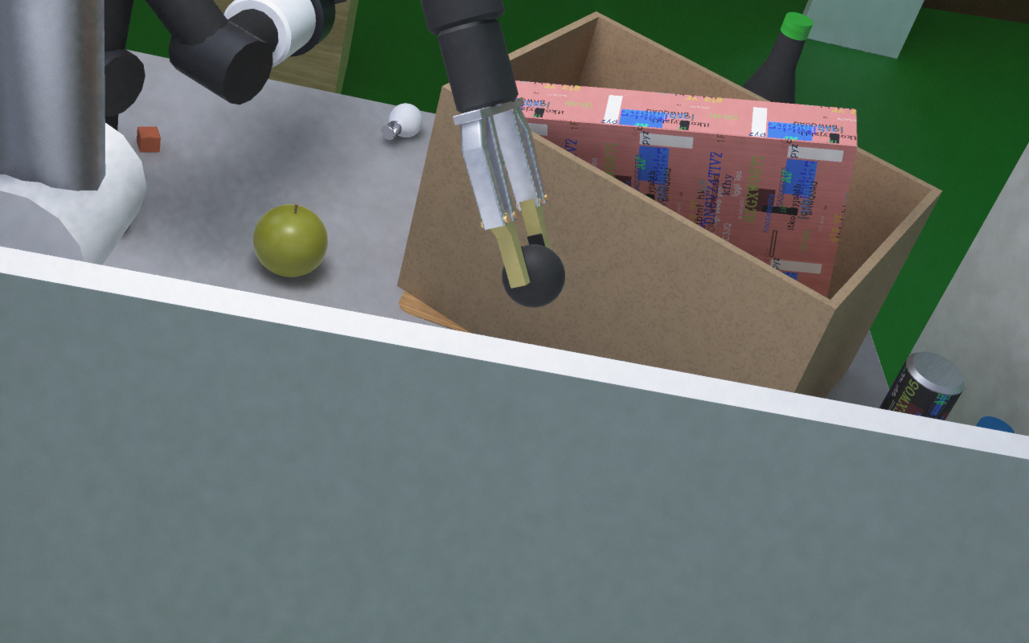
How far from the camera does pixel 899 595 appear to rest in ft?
2.58

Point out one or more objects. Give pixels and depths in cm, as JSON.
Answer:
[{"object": "bulb", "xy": [403, 122], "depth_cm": 141.8}]

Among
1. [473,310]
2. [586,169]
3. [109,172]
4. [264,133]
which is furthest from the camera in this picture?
[264,133]

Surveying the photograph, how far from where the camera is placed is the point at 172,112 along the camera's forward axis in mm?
1376

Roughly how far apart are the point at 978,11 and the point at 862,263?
3296mm

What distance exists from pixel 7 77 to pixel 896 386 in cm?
74.6

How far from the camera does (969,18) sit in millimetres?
4150

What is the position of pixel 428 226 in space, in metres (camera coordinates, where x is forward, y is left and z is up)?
(1.181, 0.079, 0.087)

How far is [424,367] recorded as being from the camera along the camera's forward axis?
0.67 m

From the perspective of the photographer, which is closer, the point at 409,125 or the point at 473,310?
the point at 473,310

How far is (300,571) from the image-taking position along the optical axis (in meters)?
0.78

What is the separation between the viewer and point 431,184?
1.16 metres

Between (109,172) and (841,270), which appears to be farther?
(841,270)

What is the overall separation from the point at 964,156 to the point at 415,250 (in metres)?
2.54

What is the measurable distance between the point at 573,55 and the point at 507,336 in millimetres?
300

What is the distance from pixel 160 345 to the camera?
26.19 inches

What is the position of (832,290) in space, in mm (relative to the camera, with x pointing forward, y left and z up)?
(1266, -311, 30)

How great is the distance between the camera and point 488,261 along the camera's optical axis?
1158 millimetres
